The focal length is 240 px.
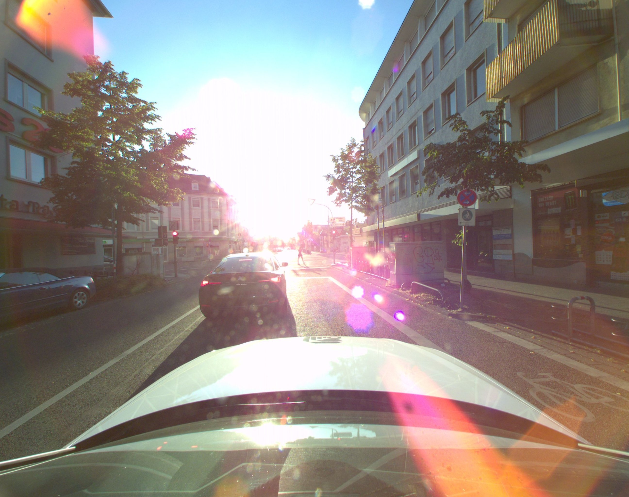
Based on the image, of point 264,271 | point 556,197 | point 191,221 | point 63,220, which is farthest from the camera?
point 191,221

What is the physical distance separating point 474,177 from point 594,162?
14.2 ft

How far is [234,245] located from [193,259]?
9376 mm

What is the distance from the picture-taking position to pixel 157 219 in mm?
36426

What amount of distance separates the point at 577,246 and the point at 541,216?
4.85 ft

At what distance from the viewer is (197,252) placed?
39.0m

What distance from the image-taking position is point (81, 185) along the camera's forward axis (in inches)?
378

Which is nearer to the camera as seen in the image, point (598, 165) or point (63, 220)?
point (598, 165)

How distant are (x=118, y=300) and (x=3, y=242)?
627cm

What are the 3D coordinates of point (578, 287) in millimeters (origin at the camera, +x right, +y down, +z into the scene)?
(7621, 1176, 6910)

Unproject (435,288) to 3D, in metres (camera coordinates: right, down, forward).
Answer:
(3.85, 1.34, 7.80)

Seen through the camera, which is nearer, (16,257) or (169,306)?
(169,306)

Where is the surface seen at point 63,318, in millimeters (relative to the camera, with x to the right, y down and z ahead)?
(-6657, 1853, 6144)

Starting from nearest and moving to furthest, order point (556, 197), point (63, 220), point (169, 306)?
point (169, 306)
point (556, 197)
point (63, 220)

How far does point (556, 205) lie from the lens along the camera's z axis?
7.89 m

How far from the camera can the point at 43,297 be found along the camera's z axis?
594 centimetres

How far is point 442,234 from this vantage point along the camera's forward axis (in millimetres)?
13653

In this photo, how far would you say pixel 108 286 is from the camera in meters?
8.86

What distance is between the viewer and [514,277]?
9294 mm

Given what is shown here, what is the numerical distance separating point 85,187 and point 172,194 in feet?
9.39

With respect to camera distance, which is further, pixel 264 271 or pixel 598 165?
pixel 598 165

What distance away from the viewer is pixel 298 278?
40.2 ft

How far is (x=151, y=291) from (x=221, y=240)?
32349mm
